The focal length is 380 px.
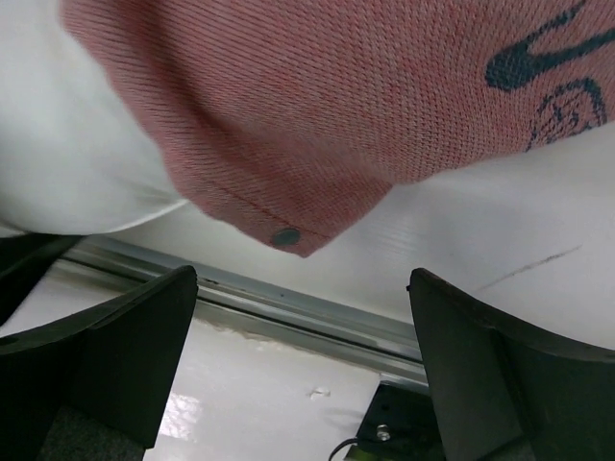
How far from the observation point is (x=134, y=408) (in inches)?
3.91

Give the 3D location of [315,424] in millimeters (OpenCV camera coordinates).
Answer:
(0, 162, 308)

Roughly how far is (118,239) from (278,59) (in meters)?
0.215

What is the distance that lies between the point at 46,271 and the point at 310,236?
0.569 ft

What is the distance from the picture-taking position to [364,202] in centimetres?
17.1

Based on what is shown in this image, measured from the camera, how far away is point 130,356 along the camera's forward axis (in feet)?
0.318

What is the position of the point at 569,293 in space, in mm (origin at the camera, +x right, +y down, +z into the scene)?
(161, 42, 237)

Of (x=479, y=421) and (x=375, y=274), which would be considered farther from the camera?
(x=375, y=274)

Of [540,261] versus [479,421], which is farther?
[540,261]

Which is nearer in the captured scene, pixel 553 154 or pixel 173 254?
pixel 553 154

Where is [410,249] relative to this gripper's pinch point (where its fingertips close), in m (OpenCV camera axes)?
(0.066, -0.005, 0.092)

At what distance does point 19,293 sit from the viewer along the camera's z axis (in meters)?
0.216

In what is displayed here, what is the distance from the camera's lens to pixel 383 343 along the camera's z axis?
0.275m

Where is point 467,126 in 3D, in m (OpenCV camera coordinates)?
(0.052, -0.035, 0.128)

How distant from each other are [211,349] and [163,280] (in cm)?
18.7

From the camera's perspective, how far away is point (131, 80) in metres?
0.123

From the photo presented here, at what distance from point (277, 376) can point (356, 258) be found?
0.119m

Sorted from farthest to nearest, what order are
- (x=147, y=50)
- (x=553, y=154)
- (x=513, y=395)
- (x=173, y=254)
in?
(x=173, y=254) > (x=553, y=154) > (x=147, y=50) > (x=513, y=395)

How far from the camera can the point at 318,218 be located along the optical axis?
0.552 feet

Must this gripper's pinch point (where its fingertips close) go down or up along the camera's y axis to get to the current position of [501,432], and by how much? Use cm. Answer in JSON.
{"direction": "down", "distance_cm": 2.2}

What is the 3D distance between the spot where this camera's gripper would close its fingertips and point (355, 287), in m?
0.117

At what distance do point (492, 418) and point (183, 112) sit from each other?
0.127 m

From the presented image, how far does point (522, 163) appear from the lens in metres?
0.210

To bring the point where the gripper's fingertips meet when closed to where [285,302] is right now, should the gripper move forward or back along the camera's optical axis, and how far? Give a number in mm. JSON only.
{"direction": "forward", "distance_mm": 125}

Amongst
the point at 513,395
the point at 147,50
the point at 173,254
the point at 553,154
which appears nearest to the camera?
the point at 513,395

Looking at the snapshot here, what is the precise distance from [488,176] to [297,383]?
0.205m

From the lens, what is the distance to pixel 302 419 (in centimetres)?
30.8
